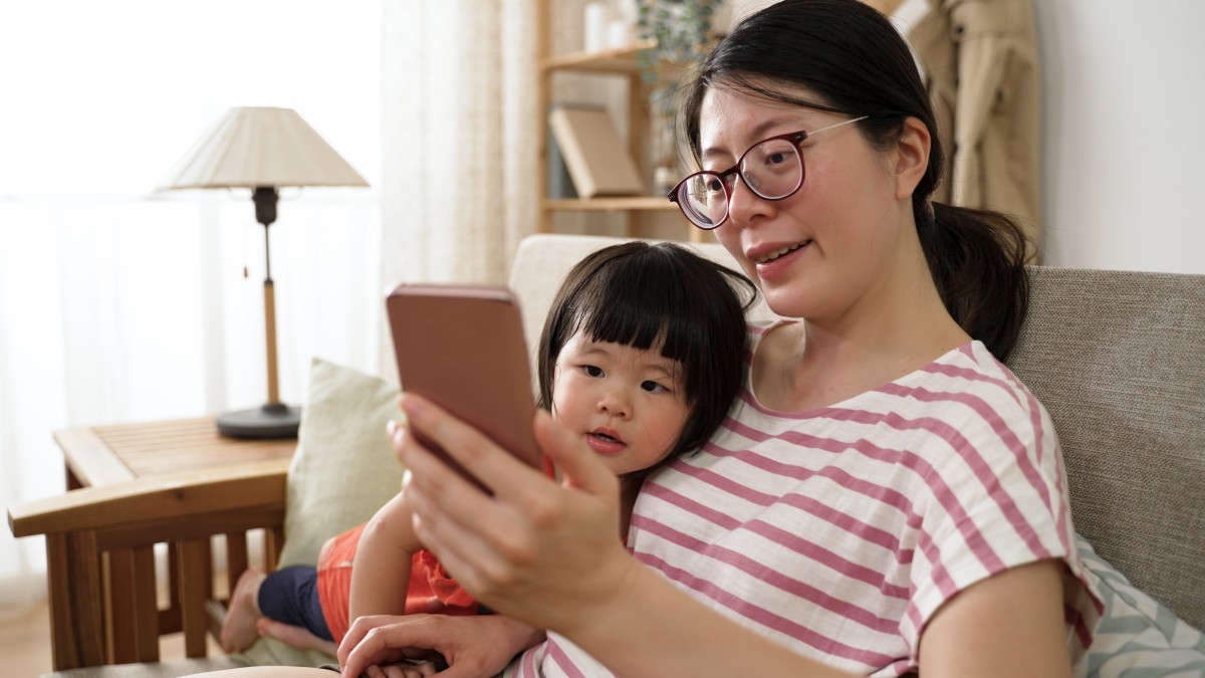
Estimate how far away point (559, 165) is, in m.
3.254
